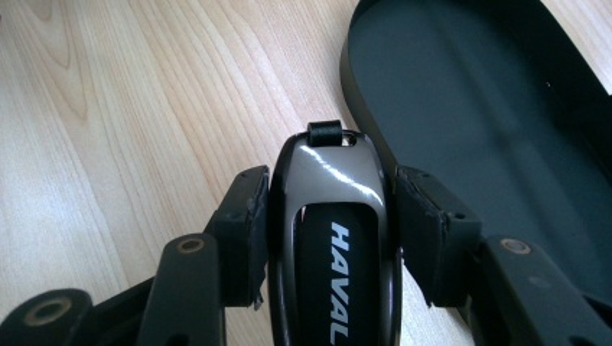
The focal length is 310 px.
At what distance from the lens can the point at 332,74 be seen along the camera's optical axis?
227mm

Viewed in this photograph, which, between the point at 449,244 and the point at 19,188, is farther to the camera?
the point at 19,188

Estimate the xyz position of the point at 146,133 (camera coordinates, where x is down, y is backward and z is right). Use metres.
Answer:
(-0.026, -0.207, -0.105)

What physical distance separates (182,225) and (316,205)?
13.9 cm

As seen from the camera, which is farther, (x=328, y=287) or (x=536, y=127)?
(x=536, y=127)

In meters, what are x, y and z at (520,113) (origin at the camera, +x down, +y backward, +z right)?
(-0.045, -0.233, 0.161)

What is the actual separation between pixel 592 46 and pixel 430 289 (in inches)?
11.92

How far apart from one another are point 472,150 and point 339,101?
10.2 centimetres

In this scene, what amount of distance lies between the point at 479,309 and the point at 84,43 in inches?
10.61

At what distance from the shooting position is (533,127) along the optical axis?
23.2 centimetres

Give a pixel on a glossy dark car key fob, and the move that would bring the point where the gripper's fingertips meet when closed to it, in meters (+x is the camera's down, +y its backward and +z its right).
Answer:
(334, 238), offset (0.011, 0.027, -0.001)

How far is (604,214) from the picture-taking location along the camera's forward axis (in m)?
0.222

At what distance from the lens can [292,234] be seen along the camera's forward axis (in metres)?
0.085

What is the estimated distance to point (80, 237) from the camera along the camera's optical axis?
192mm

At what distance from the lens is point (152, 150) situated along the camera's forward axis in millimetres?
205

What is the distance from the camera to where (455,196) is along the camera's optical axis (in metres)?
0.078

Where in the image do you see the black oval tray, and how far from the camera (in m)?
(491, 108), 0.232 m

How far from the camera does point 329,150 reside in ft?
0.306

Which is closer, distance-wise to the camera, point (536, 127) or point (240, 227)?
point (240, 227)
